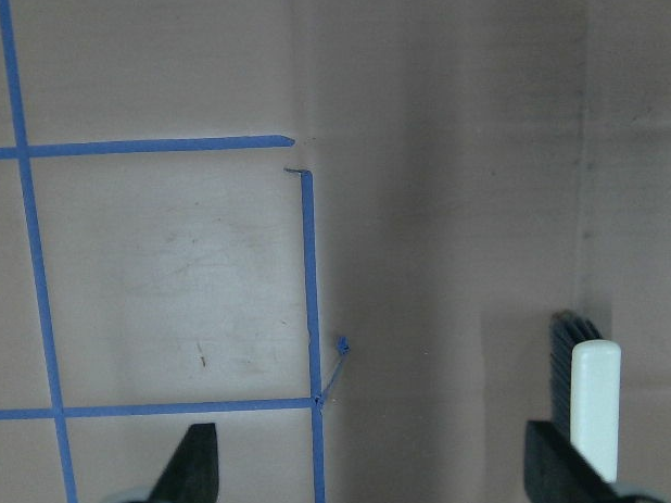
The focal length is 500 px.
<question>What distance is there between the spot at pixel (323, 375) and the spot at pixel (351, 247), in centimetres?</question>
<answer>12.3</answer>
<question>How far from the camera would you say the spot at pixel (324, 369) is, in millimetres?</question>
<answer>466</answer>
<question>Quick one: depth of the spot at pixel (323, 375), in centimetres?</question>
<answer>46.7</answer>
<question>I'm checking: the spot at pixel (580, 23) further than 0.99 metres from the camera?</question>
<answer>no</answer>
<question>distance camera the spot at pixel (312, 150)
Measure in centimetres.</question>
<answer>43.3</answer>
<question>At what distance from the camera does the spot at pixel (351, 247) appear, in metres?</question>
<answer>0.448</answer>
